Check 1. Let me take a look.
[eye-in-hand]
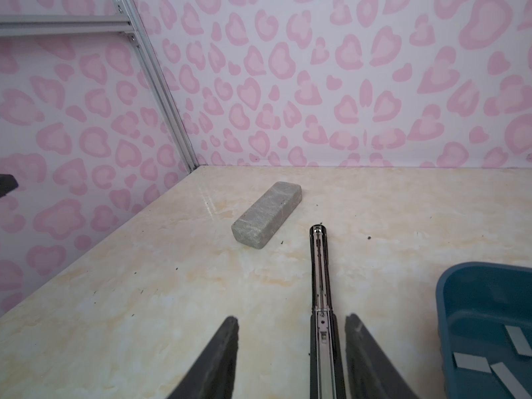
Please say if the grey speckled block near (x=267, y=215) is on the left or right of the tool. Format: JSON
{"value": "left"}
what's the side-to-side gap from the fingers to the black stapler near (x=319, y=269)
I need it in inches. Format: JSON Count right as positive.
{"right_in": 1.7}
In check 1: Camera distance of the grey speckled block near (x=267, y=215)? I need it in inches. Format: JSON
{"value_in": 16.2}
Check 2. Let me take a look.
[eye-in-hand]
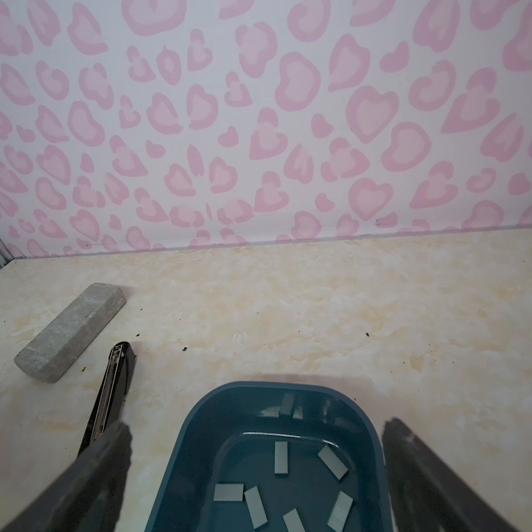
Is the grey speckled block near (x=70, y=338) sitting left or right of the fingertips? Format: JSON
{"value": "left"}
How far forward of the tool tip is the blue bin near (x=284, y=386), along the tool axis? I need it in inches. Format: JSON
{"value_in": 5.3}
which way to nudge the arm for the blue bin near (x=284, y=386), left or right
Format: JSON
{"value": "right"}
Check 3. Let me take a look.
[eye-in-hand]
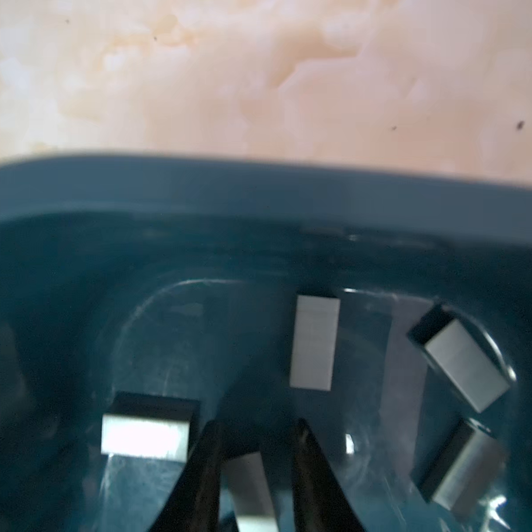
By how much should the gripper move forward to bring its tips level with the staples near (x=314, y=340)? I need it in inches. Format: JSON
{"value_in": 0.3}
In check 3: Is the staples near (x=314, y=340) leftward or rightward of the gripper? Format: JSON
{"value": "right"}
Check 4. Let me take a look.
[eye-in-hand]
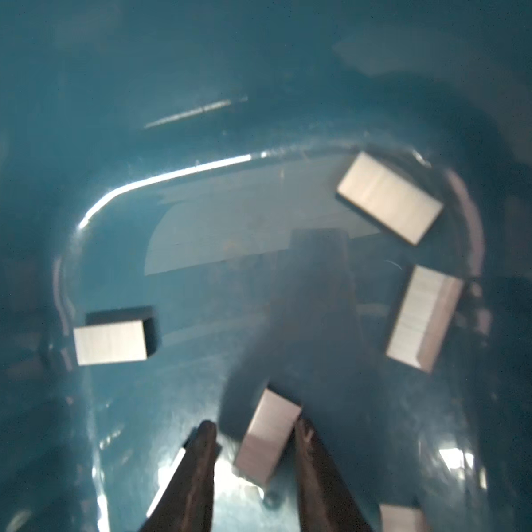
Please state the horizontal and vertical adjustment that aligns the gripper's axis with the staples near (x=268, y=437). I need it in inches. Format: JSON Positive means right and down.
{"right_in": 0.2, "down_in": 0.0}
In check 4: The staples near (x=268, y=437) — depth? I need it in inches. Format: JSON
{"value_in": 3.7}
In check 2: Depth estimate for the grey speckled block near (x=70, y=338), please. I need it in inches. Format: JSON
{"value_in": 16.9}
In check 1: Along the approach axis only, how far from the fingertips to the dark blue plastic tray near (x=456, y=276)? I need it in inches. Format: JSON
{"value_in": 4.2}
